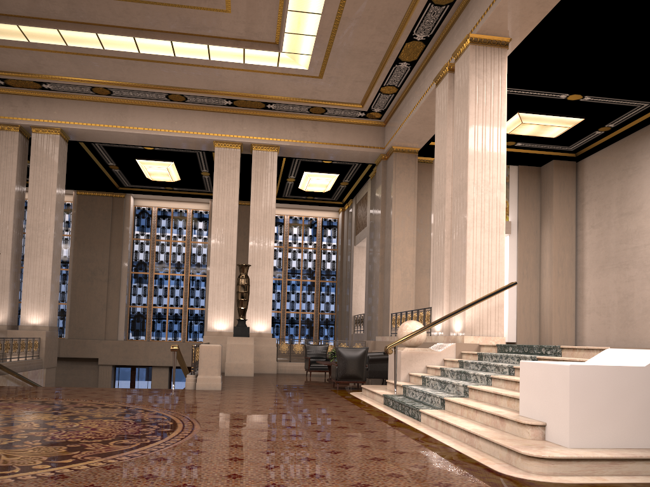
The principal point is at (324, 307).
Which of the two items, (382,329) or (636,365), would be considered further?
(382,329)

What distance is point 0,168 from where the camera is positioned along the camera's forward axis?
14633 mm

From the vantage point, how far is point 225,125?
15375 millimetres

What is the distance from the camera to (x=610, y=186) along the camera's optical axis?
14.8m

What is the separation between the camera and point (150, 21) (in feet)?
38.0

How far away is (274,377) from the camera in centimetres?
1359

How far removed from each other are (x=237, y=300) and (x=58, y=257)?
5299 mm

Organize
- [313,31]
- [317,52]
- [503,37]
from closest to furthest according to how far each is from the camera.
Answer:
[503,37]
[313,31]
[317,52]

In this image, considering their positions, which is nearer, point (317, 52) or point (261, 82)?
point (317, 52)

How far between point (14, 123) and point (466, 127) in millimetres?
11735

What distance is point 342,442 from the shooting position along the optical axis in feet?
17.1

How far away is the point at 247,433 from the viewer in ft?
18.2

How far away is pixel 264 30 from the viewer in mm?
11816

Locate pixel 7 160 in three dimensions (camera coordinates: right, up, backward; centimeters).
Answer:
(-832, 386, -1467)

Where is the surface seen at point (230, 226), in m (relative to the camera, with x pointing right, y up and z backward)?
(-2.60, 2.25, -15.42)

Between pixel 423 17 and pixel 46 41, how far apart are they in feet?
26.7

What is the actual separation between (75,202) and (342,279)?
1069 centimetres

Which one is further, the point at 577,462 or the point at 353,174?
the point at 353,174

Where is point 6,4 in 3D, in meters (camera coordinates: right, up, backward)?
(-6.34, 6.05, -11.13)

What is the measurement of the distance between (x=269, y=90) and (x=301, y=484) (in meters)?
12.7

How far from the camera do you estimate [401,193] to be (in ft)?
50.6

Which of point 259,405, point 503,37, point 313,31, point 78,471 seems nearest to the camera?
point 78,471

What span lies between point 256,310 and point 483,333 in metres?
7.45
